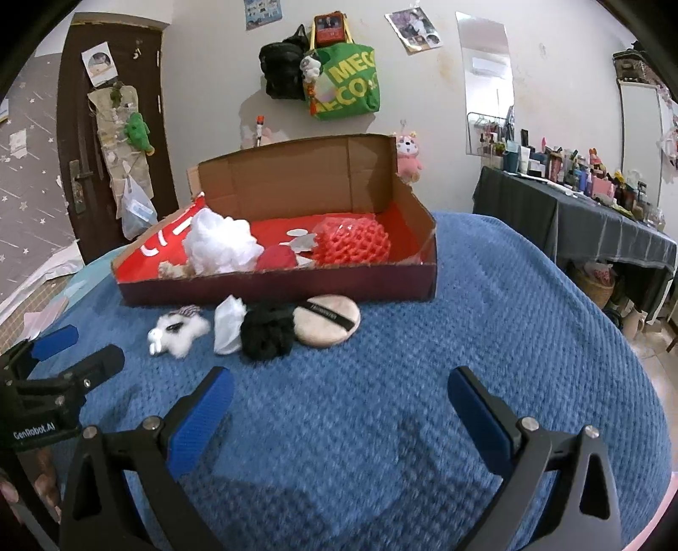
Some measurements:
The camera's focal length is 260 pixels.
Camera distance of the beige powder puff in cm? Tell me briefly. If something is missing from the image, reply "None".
The beige powder puff appears at a camera distance of 19.3 centimetres.
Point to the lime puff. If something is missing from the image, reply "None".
None
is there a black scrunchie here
yes
